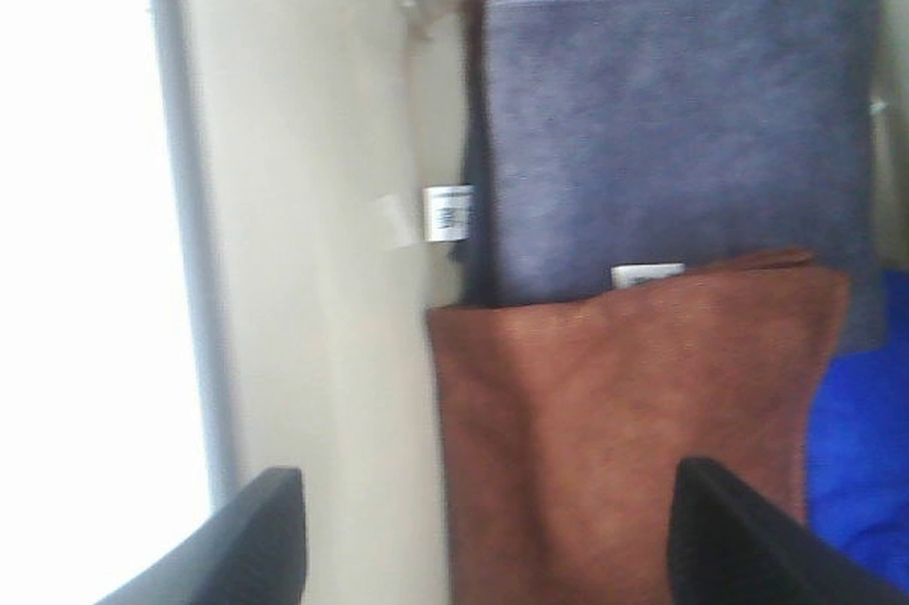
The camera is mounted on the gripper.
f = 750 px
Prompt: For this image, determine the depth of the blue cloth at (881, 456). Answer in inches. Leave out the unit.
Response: 13.2

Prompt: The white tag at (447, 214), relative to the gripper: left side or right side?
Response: left

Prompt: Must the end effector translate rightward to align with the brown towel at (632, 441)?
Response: yes

